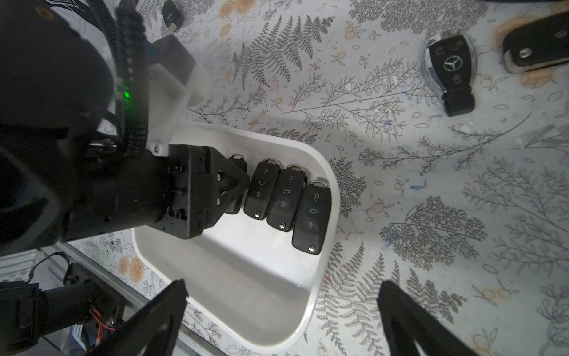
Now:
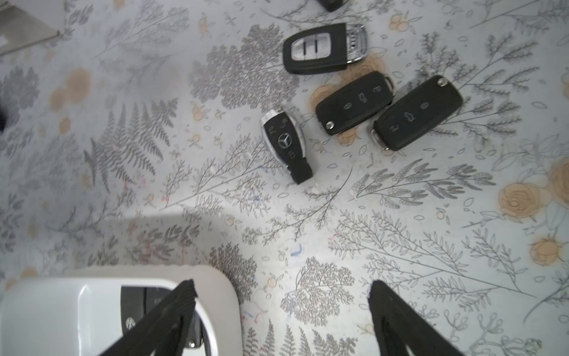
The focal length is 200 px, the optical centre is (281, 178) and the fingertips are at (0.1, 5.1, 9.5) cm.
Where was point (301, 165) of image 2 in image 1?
[465, 92]
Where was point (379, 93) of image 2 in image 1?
out of view
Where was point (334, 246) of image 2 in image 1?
[470, 193]
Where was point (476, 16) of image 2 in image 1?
out of view
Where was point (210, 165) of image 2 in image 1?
[348, 82]
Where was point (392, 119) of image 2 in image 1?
out of view
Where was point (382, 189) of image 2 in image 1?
[567, 146]
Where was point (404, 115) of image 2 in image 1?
out of view
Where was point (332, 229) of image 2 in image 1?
[475, 175]
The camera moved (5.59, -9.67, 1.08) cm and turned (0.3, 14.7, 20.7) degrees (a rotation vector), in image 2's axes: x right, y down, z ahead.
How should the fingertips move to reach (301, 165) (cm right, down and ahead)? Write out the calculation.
In image 1: (465, 92)
Lens distortion: small
Without the rotation = (465, 92) rotated by (-0.3, -14.7, -20.7) degrees = (354, 64)
Disparity in y = 64 - 165 = -101 px
Pixels from centre = 64 - 178 = -114 px
Depth = (focal length * move down - pixels from centre * move ahead) / disparity = (200 * (-9.67) - (-114) * 1.08) / (-101) = (-1934 - (-123.12)) / (-101) = -1810.88 / (-101) = 17.9 cm
Right of the camera = (x - centre x) * depth / focal length = (301 - 281) * 17.9 / 200 = 1.8 cm
Down from the camera = (y - centre y) * depth / focal length = (165 - 178) * 17.9 / 200 = -1.2 cm
Offset = (right, down, depth) - fingertips = (1.8, -1.2, 17.9) - (0.1, 5.1, 9.5) = (1.7, -6.3, 8.4) cm
Between the fingers? no
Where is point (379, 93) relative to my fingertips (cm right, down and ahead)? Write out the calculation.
In image 1: out of view, so can't triangulate
Depth ~ 17.3 cm
Right of the camera ~ 8.5 cm
Down from the camera ~ -6.9 cm
Offset = (right, down, depth) - fingertips = (8.5, -6.9, 17.3) - (0.1, 5.1, 9.5) = (8.4, -12.0, 7.8) cm
Between the fingers? no
